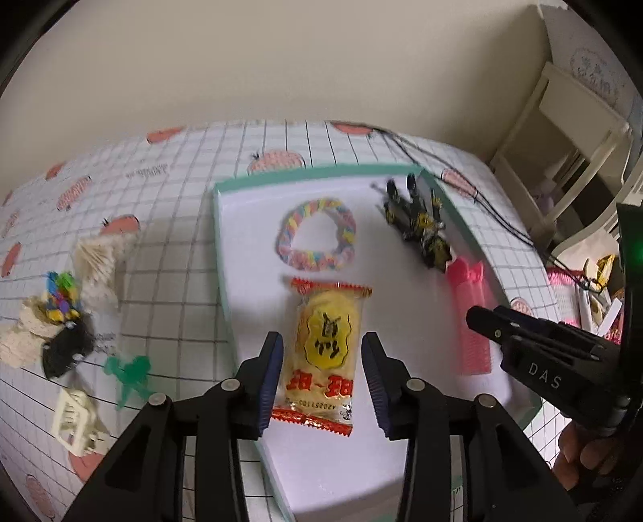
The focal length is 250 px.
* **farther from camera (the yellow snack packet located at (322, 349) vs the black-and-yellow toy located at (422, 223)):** the black-and-yellow toy
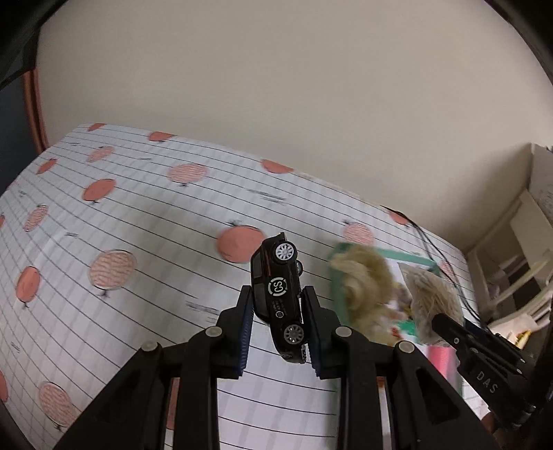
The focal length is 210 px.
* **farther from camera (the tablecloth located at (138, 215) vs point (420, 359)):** the tablecloth located at (138, 215)
